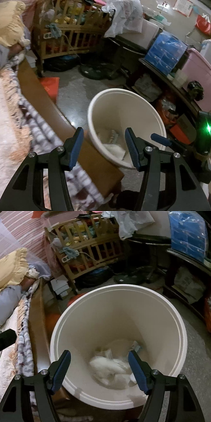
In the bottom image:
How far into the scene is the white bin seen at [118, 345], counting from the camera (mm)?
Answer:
369 millimetres
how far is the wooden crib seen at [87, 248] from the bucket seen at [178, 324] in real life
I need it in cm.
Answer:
102 centimetres
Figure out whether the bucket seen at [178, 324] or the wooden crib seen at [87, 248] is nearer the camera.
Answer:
the bucket
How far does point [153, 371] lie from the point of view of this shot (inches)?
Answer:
3 inches
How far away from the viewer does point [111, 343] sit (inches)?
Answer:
15 inches
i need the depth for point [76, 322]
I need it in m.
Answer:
0.25 metres
